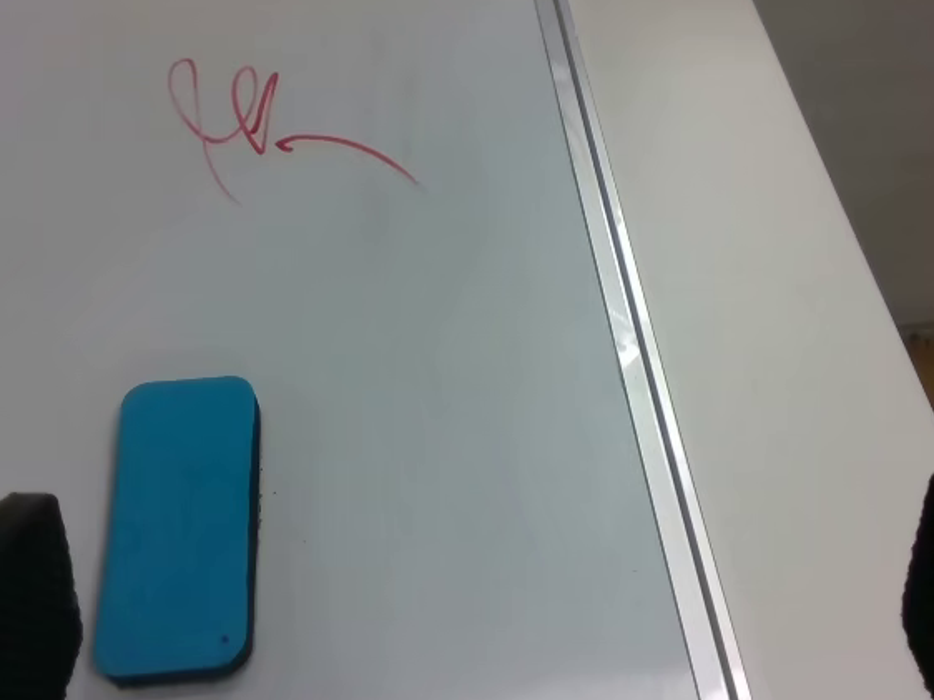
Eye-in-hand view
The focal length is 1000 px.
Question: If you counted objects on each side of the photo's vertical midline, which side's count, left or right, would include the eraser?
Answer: left

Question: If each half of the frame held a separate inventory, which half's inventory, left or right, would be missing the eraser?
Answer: right

